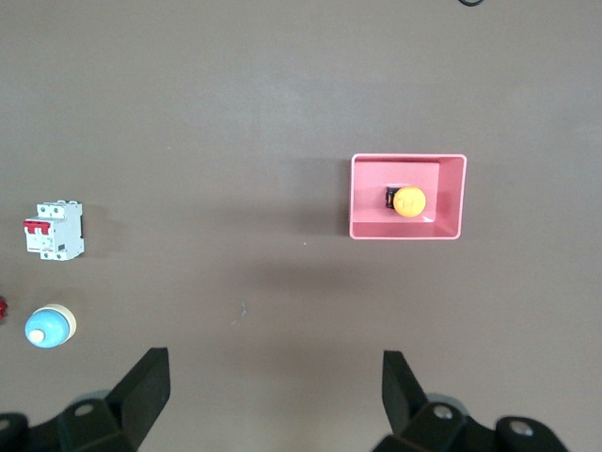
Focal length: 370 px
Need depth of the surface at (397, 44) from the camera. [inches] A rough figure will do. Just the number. 19
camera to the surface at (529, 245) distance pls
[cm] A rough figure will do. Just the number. 55
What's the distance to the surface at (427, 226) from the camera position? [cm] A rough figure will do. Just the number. 52
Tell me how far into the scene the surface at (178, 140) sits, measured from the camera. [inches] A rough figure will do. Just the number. 20
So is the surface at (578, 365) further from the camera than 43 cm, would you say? yes
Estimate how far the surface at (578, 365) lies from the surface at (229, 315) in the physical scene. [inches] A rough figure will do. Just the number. 22
